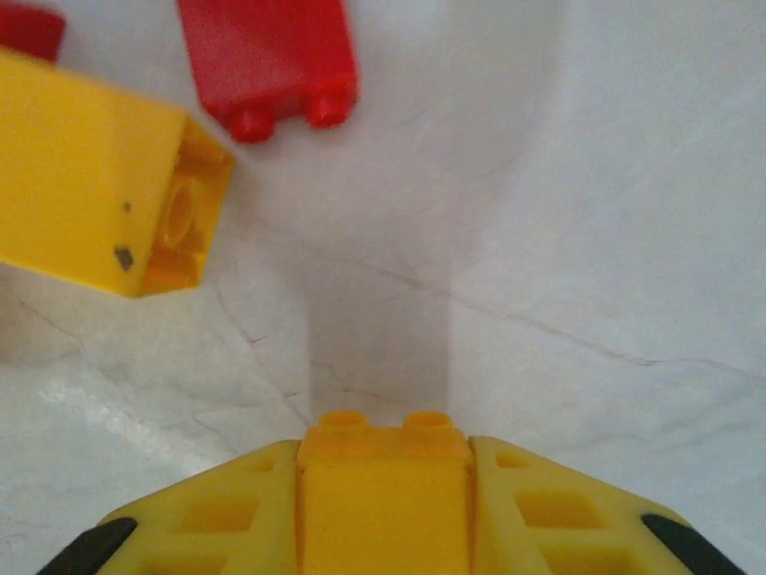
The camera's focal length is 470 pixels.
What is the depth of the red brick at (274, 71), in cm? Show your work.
True size ≈ 3.2 cm
Opposite edges: (192, 71), (357, 71)
Size in pixels = 357 - 192 = 165 px
Distance = focal length × true size / size in pixels = 470 × 3.2 / 165 = 9.1 cm
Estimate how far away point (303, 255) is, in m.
0.107
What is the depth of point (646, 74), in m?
0.109
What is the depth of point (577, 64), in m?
0.108
